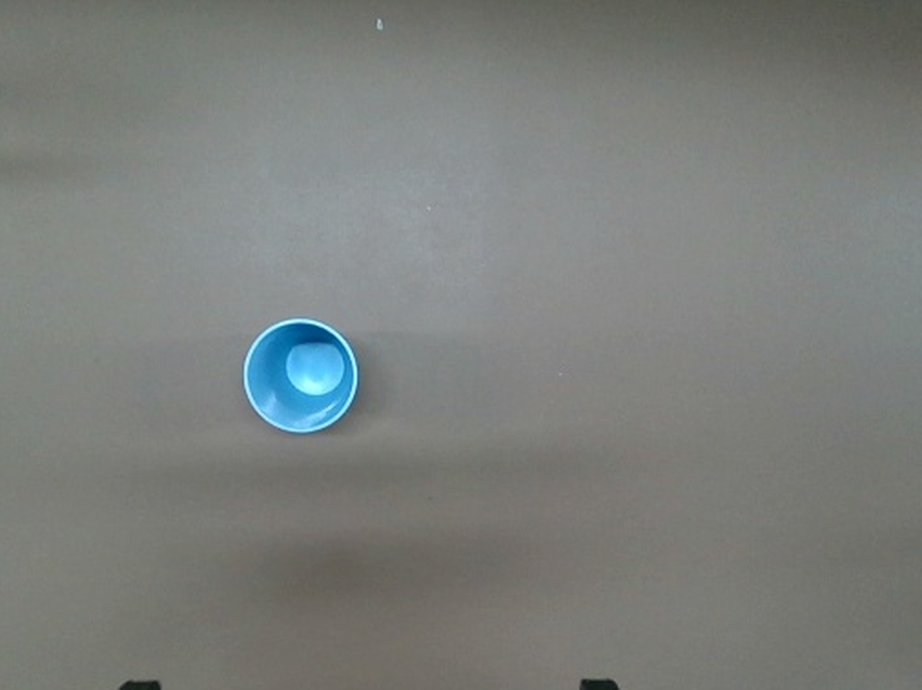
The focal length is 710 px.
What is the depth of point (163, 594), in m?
0.62
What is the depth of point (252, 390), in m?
0.55
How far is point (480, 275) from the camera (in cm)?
58.0
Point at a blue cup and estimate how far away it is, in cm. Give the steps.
Pixel: (299, 365)
Edges: (300, 319), (300, 432)
Apparent size = 432 − 319 = 113 px
True size ≈ 9.0 cm
Depth = focal length × true size / apparent size = 710 × 9.0 / 113 = 56.5 cm
